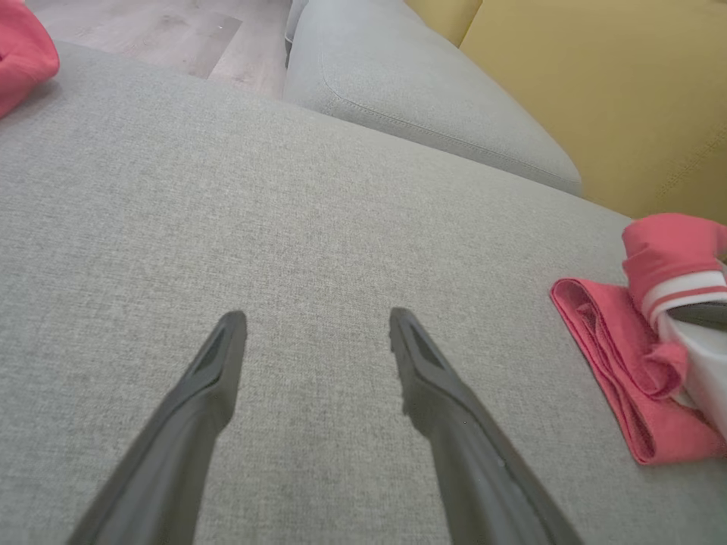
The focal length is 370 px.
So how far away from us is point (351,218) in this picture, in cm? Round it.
Depth: 24 centimetres.
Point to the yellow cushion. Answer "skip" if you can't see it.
(625,98)
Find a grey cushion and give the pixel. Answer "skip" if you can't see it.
(422,98)
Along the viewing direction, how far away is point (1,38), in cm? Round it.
Roughly 21 centimetres from the viewpoint.
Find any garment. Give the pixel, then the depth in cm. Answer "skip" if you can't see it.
(619,378), 22 centimetres
